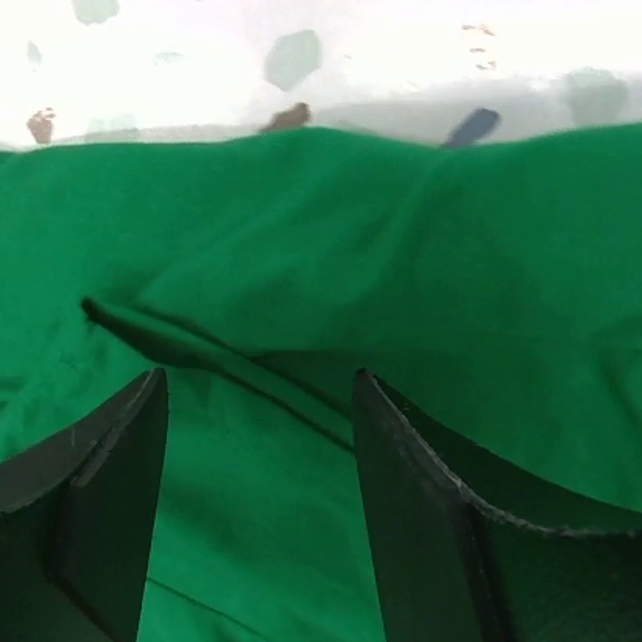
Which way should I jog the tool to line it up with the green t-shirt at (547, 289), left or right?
right
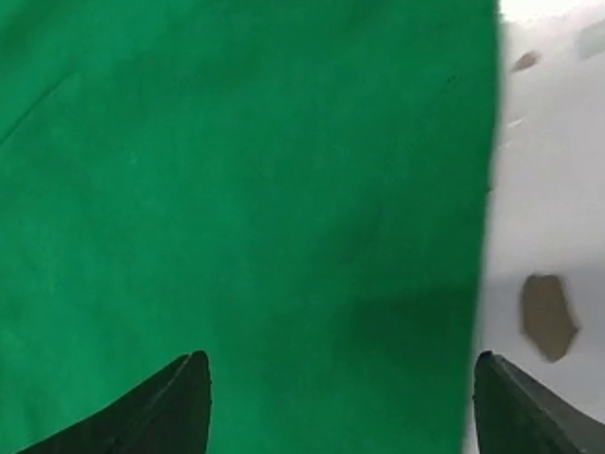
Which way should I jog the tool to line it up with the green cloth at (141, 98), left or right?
left
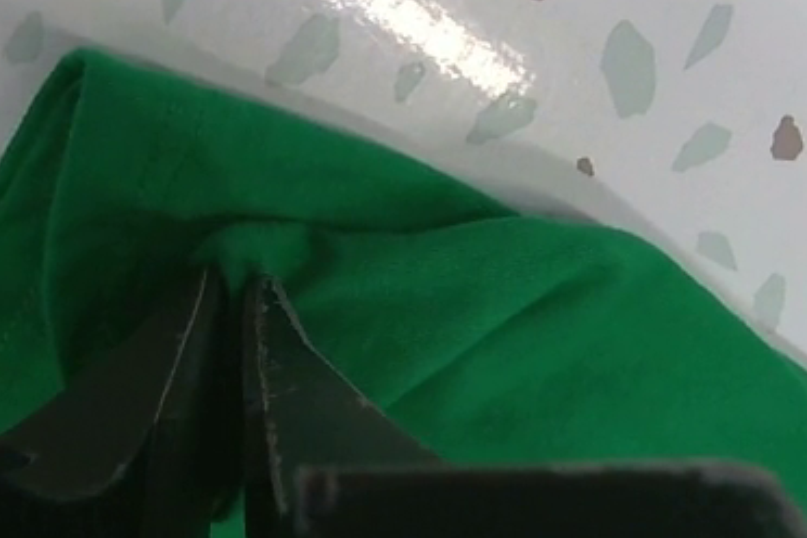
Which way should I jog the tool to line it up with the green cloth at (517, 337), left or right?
right
